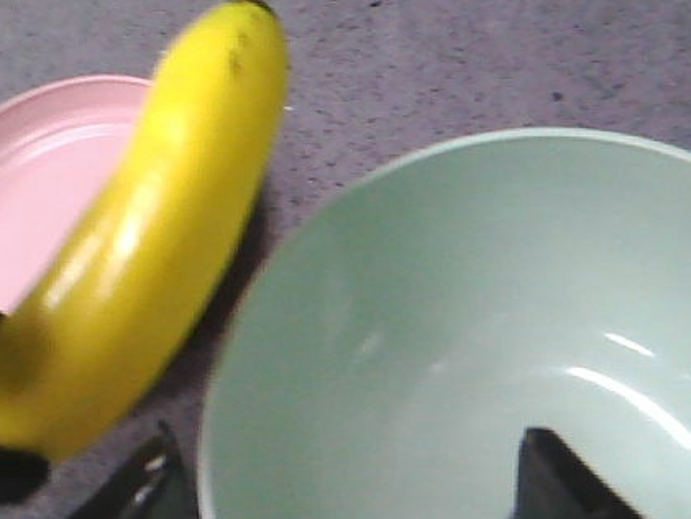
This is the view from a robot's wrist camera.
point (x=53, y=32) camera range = 0.539 m
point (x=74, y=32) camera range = 0.532 m
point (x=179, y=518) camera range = 0.109 m
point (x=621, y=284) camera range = 0.294 m
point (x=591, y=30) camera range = 0.419 m
